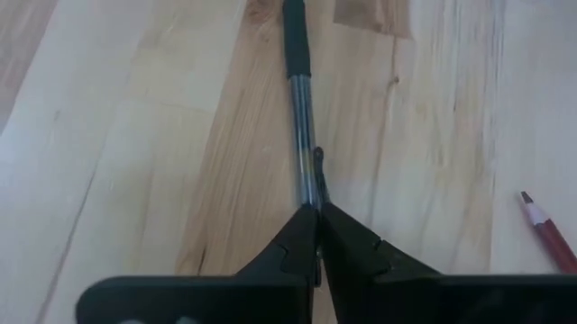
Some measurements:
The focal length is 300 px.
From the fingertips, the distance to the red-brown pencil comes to 11.3 cm.
